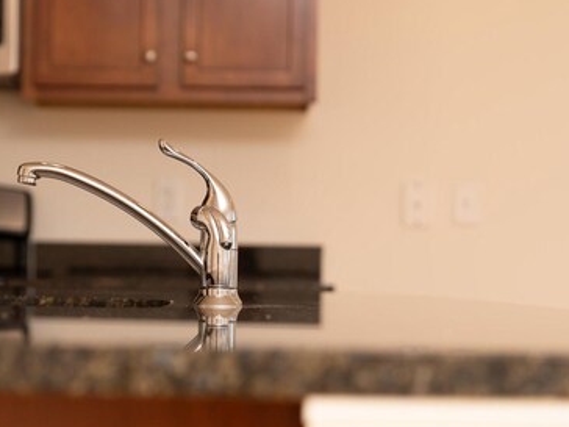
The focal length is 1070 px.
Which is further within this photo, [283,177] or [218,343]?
[283,177]

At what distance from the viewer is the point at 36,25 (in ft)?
8.60

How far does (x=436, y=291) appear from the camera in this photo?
2969mm

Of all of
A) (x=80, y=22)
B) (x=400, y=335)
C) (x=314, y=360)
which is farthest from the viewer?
(x=80, y=22)

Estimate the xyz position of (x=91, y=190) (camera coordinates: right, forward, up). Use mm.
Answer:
(-230, 1267, 28)

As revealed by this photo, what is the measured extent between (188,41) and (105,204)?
1.84 feet

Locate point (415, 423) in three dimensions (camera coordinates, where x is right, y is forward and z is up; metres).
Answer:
(0.08, 0.68, -0.13)

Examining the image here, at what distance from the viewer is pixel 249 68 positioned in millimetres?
2652

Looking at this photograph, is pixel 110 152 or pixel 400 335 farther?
pixel 110 152

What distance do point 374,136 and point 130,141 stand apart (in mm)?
673

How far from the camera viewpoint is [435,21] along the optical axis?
9.88 feet

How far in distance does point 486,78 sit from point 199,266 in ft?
6.09

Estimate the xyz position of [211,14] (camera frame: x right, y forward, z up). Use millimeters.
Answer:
(-180, 2656, 492)

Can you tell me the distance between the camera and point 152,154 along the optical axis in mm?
2935

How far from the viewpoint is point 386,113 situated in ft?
9.82

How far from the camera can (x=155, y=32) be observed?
8.67 ft

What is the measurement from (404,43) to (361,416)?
242cm

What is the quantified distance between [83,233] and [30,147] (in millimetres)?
279

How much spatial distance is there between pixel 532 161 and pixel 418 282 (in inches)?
18.1

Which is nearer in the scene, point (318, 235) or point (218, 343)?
point (218, 343)

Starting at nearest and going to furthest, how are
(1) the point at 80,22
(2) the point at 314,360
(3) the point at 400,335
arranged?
(2) the point at 314,360
(3) the point at 400,335
(1) the point at 80,22

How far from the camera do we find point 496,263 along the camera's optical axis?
3000 millimetres

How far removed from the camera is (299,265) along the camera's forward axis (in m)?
2.93
